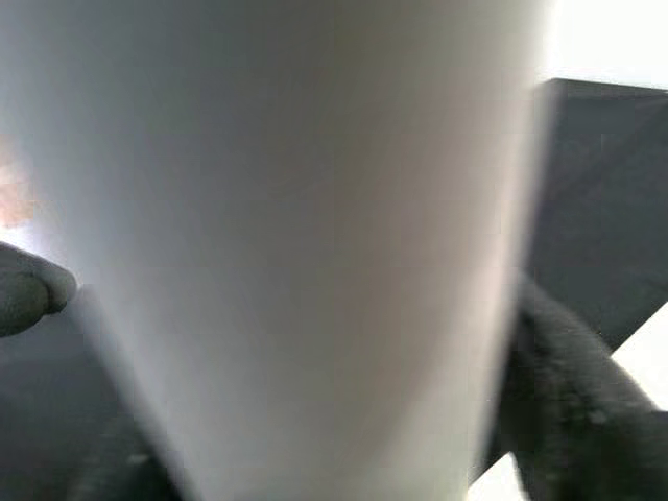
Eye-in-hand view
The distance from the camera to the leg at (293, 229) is 4.9 centimetres.
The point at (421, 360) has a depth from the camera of 5.8 centimetres.
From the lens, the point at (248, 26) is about 3.9 centimetres away.
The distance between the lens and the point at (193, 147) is 4.3 centimetres.
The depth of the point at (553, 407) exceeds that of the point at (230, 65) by 2.2 centimetres.
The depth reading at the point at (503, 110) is 4.7 centimetres.
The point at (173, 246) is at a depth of 4.5 centimetres.
